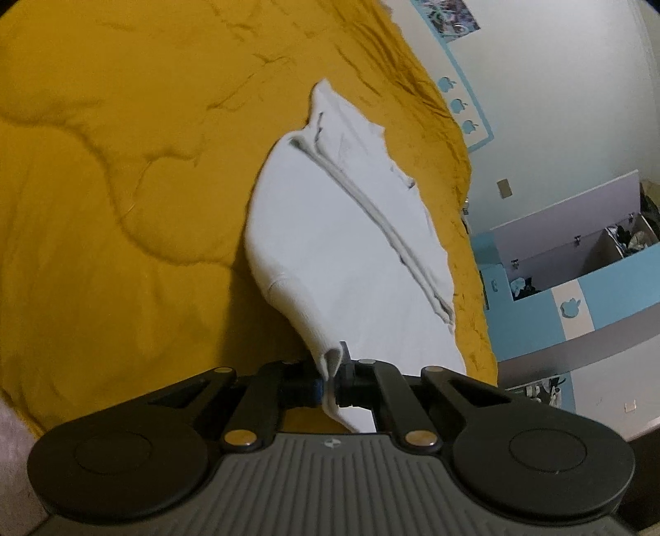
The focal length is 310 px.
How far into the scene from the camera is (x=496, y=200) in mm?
2148

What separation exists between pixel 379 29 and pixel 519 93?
1070 mm

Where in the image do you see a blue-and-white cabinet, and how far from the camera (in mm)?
[578, 288], 1523 mm

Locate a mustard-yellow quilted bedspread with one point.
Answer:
[123, 185]

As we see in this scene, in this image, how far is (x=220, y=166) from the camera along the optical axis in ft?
0.73

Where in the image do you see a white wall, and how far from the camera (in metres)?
(556, 83), 1.370 metres

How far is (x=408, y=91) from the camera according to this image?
4.596 ft

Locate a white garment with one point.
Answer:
(342,247)

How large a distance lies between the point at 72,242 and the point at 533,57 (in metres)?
2.34

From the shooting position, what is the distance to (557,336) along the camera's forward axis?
147.9 cm

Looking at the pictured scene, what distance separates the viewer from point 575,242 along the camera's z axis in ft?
5.83

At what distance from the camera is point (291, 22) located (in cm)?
52.5

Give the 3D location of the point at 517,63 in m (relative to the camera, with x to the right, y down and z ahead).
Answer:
(1.195, -1.376, 1.395)

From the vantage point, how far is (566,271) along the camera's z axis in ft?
6.47

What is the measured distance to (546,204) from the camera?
2.03 metres

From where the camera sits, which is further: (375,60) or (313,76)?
(375,60)

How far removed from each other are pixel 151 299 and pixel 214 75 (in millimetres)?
242

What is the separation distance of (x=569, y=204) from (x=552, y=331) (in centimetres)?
85.7

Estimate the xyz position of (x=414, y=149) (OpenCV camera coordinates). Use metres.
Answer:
(0.302, -0.466, 1.058)

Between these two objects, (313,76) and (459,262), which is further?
(459,262)

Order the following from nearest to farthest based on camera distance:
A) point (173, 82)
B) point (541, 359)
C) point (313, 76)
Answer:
1. point (173, 82)
2. point (313, 76)
3. point (541, 359)
